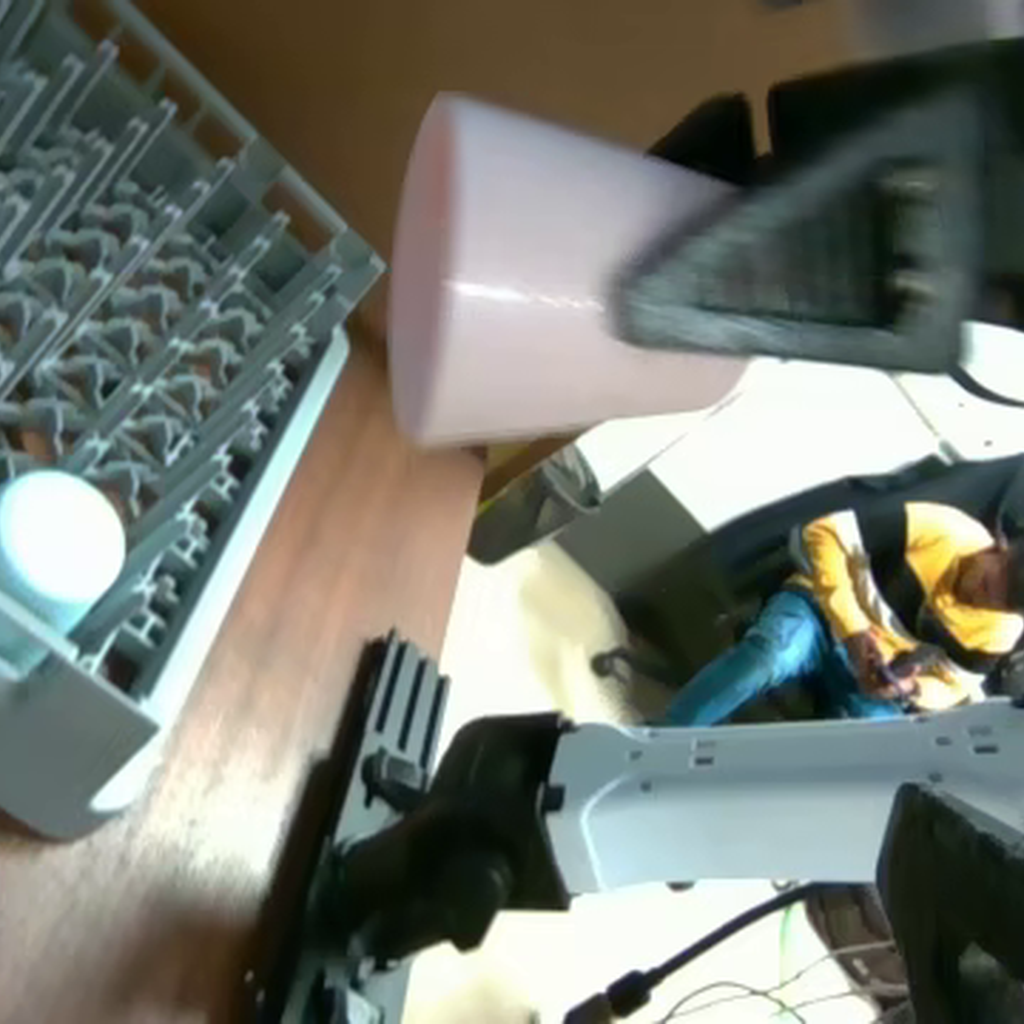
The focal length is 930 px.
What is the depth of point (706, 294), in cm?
20.1
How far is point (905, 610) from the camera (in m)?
2.458
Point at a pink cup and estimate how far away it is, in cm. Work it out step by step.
Location: (536, 203)
Endpoints: (551, 127), (571, 428)
Apparent span = √((571 - 551)² + (428 - 127)²) = 302 px
Actual span ≈ 6.8 cm
Distance from the camera = focal length · actual span / apparent span = 930 · 6.8 / 302 = 20.9 cm
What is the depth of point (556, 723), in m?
0.430
